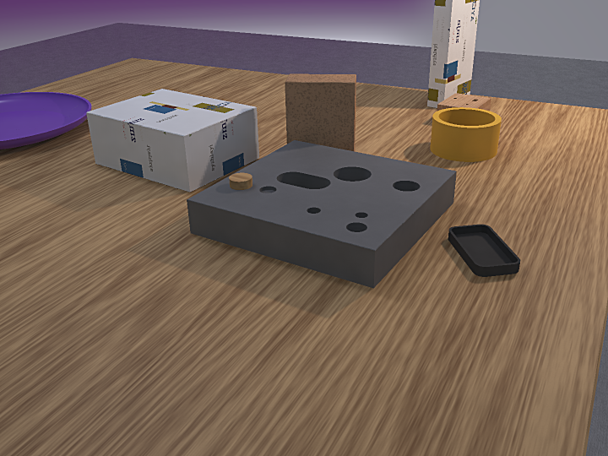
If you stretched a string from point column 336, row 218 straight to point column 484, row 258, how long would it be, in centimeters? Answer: 15.0 centimetres
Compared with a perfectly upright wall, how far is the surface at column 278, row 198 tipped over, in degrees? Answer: 90°
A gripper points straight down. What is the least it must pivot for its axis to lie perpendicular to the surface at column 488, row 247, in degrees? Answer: 0°
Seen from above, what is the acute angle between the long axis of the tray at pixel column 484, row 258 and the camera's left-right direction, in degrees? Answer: 81°
